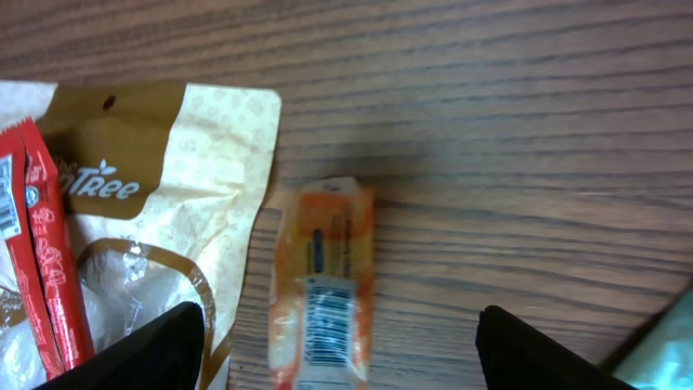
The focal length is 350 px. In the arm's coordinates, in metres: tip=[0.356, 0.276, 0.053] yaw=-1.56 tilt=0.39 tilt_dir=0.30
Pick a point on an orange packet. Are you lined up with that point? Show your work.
Orange packet: pixel (321, 294)
Going straight down, the gripper lands at: (346, 311)
Offset right in the image ≈ -0.007 m
Offset up in the image ≈ 0.004 m
Image right, in the arm's axes = (cos(yaw), sin(yaw)) = (cos(-1.56), sin(-1.56)) = (0.011, -1.000)
Image up, in the arm's axes = (-sin(yaw), cos(yaw)) = (1.000, 0.011)
Move = offset right × image right + offset up × image up = -0.007 × (0.011, -1.000) + 0.004 × (1.000, 0.011) = (0.004, 0.007) m
Goal = tip + move = (0.356, 0.276) + (0.004, 0.007) = (0.360, 0.283) m
Distance to move = √(0.004² + 0.007²) = 0.008 m
Lined up (within 0.02 m)? 0.008 < 0.02, so yes
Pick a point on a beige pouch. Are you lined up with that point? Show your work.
Beige pouch: pixel (162, 146)
Going straight down, the gripper lands at: (346, 311)
Offset right in the image ≈ -0.081 m
Offset up in the image ≈ 0.051 m
Image right, in the arm's axes = (cos(yaw), sin(yaw)) = (cos(-1.56), sin(-1.56)) = (0.011, -1.000)
Image up, in the arm's axes = (-sin(yaw), cos(yaw)) = (1.000, 0.011)
Move = offset right × image right + offset up × image up = -0.081 × (0.011, -1.000) + 0.051 × (1.000, 0.011) = (0.050, 0.082) m
Goal = tip + move = (0.356, 0.276) + (0.050, 0.082) = (0.406, 0.358) m
Distance to move = √(0.050² + 0.082²) = 0.096 m
Lined up (within 0.02 m)? 0.096 ≥ 0.02, so no
